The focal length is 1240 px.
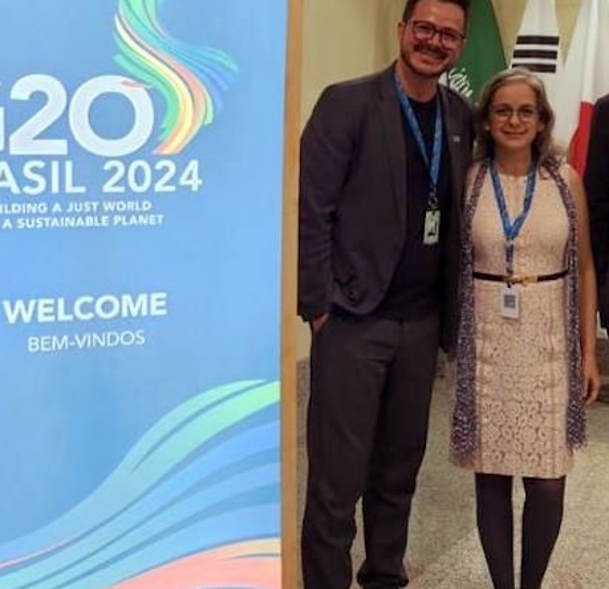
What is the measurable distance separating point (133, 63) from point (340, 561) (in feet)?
3.96

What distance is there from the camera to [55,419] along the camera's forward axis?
231 cm

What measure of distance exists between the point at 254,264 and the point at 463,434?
733 mm

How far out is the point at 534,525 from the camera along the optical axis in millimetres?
2886

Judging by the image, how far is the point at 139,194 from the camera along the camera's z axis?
2289 mm

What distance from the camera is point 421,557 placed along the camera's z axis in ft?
11.5

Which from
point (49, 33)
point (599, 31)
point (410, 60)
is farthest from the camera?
point (599, 31)

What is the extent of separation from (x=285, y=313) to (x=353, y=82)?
1.87 ft

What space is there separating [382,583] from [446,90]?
46.3 inches

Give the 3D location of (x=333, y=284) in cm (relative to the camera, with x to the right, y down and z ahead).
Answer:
(6, -2, 271)

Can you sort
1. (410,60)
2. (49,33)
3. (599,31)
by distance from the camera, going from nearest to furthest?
1. (49,33)
2. (410,60)
3. (599,31)

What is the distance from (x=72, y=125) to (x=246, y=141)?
1.11 ft

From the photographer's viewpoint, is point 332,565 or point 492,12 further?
point 492,12

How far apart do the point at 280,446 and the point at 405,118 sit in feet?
2.51

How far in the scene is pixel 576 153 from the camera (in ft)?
16.3

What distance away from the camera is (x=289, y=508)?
252cm

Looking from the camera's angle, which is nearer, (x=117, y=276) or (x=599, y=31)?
(x=117, y=276)

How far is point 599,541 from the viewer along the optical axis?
11.8 feet

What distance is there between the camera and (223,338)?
2413mm

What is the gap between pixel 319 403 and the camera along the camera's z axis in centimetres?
276

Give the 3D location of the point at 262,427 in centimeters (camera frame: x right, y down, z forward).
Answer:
(-8, 26, 248)

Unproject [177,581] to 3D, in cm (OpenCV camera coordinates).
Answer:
(-25, 56, 245)
